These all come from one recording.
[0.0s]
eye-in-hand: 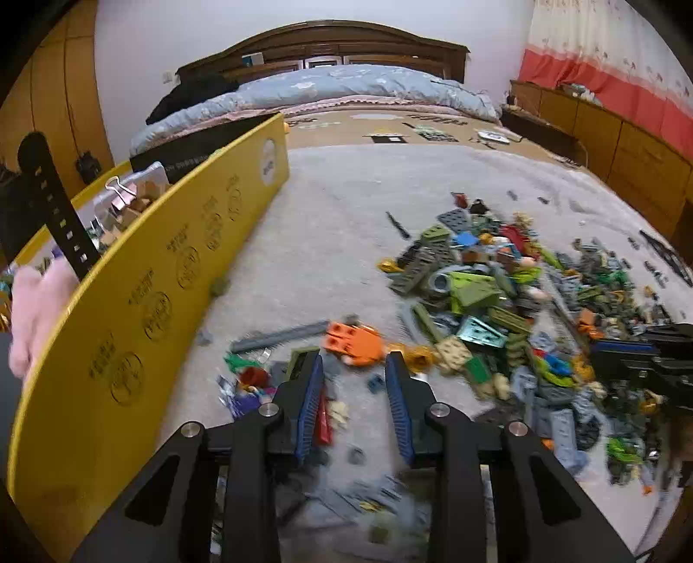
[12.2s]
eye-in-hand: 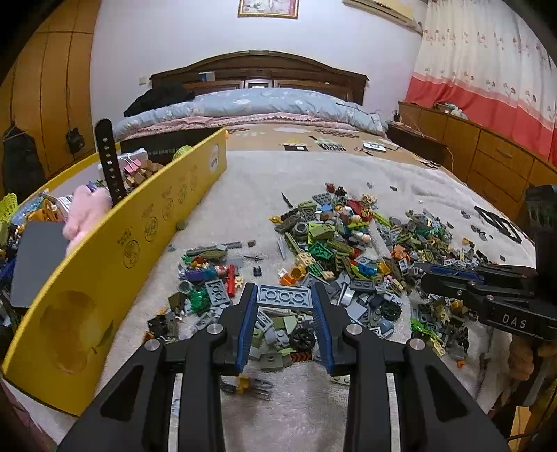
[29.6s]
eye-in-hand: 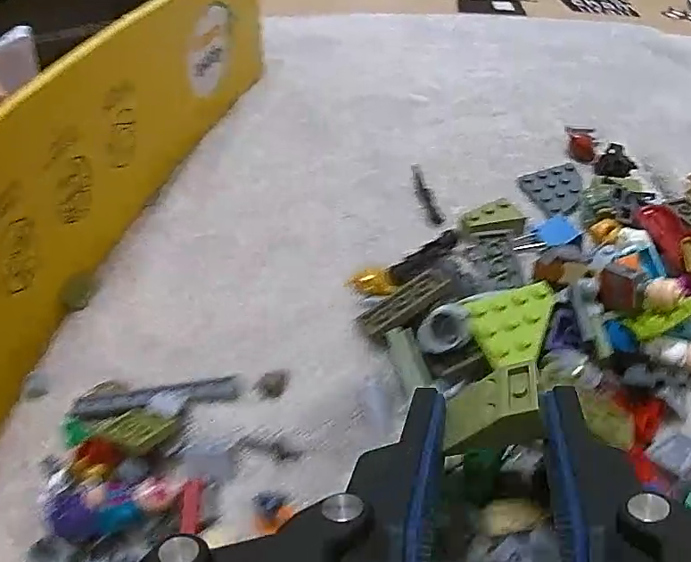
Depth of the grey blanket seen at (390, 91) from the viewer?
0.335 metres

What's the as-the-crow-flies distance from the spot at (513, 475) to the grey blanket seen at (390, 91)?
0.265 metres

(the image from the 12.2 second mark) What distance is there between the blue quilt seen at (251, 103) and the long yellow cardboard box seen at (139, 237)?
1.272 metres

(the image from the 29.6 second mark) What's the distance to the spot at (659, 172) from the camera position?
0.243 metres

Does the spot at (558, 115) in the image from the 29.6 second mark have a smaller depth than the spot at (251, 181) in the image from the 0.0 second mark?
No

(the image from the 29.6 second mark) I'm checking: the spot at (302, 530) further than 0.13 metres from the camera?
No

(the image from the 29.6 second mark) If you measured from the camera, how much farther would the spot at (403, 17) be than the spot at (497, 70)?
0.119 metres

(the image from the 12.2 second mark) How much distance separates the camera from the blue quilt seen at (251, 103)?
1.146 metres

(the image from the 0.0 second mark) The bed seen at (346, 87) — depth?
0.945 metres

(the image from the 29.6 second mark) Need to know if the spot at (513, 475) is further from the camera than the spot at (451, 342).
No

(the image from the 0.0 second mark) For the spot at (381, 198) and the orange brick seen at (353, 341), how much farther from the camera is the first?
0.136 metres

